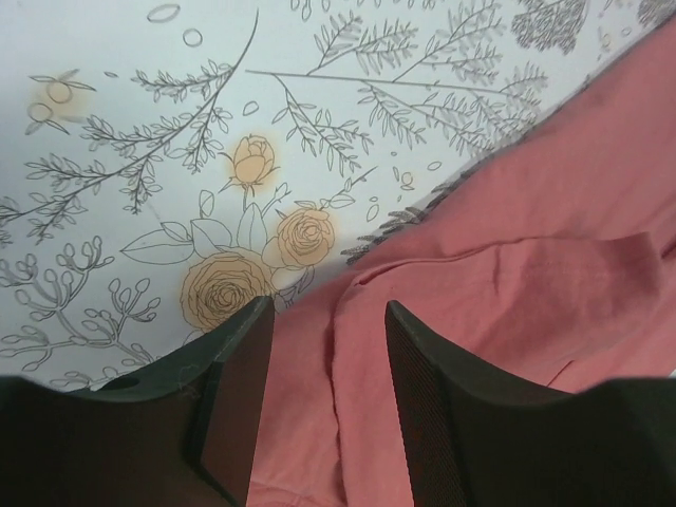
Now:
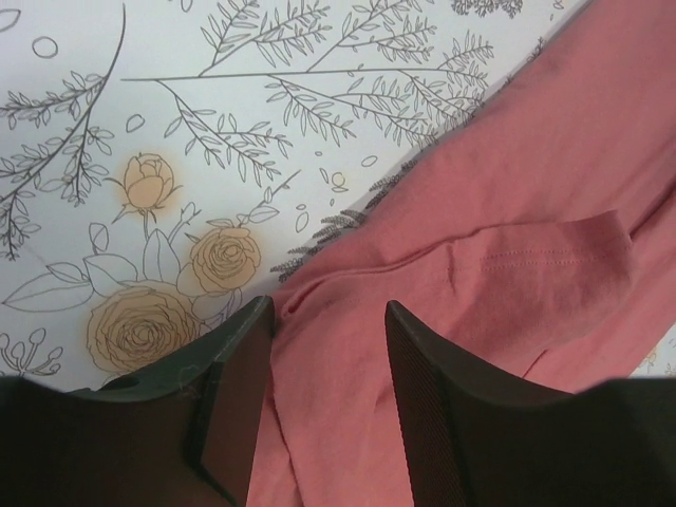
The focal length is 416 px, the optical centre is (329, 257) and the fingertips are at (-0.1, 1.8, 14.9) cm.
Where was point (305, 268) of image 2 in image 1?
[370, 255]
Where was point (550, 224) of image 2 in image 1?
[586, 241]
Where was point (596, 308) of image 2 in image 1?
[625, 320]
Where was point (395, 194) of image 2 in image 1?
[455, 197]
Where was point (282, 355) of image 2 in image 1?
[344, 328]
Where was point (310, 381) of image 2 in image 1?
[364, 358]
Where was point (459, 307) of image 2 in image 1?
[500, 308]
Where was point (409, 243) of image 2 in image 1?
[463, 242]
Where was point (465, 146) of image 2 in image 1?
[518, 161]
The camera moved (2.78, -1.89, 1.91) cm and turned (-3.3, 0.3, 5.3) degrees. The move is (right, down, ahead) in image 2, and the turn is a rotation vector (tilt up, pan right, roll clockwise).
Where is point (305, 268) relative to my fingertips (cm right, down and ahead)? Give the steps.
In image 1: (370, 255)
Lens distortion: small
With the camera's turn undone = (370, 255) rotated by (3.3, -0.3, -5.3) degrees = (366, 227)
Parallax in x = 366 - 305 = 61 px
Pixels from centre = 366 - 329 = 37 px
Depth = (focal length · move right - pixels from centre · move ahead) / parallax = (416 · 2.78 - 37 · 1.91) / 61 = (1156.48 - 70.67) / 61 = 1085.81 / 61 = 17.8 cm
Right of the camera = (x - centre x) · depth / focal length = (305 - 329) · 17.8 / 416 = -1.0 cm
Down from the camera = (y - centre y) · depth / focal length = (268 - 257) · 17.8 / 416 = 0.5 cm
From the fingertips = (right, down, depth) - fingertips = (-1.0, 0.5, 17.8) - (-0.1, 1.8, 14.9) = (-0.9, -1.3, 2.9) cm
Would closing now pinch that exact spot? no
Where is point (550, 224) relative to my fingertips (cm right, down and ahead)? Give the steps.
In image 1: (586, 241)
Lens distortion: small
With the camera's turn undone = (586, 241) rotated by (3.3, -0.3, -5.3) degrees = (581, 193)
Parallax in x = 581 - 550 = 31 px
Pixels from centre = 581 - 329 = 252 px
Depth = (focal length · move right - pixels from centre · move ahead) / parallax = (416 · 2.78 - 252 · 1.91) / 31 = (1156.48 - 481.32) / 31 = 675.16 / 31 = 21.8 cm
Right of the camera ≈ 11.7 cm
Down from the camera ≈ -1.7 cm
From the fingertips = (right, down, depth) - fingertips = (11.7, -1.7, 21.8) - (-0.1, 1.8, 14.9) = (11.8, -3.5, 6.9) cm
Would closing now pinch that exact spot? no
